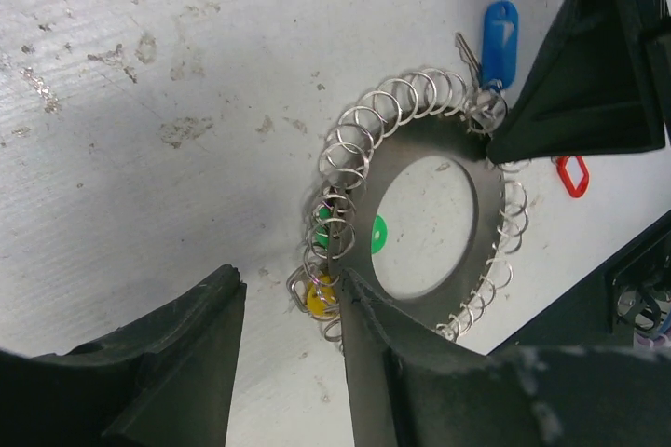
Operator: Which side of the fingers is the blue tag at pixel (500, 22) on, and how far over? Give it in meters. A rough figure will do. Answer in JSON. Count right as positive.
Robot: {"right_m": 0.11}
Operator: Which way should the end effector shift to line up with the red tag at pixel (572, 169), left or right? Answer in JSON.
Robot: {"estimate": "right"}
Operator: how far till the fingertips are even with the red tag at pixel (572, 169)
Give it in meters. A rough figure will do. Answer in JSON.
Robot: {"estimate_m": 0.14}
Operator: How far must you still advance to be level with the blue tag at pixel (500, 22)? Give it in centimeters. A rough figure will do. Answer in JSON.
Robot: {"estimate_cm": 15}
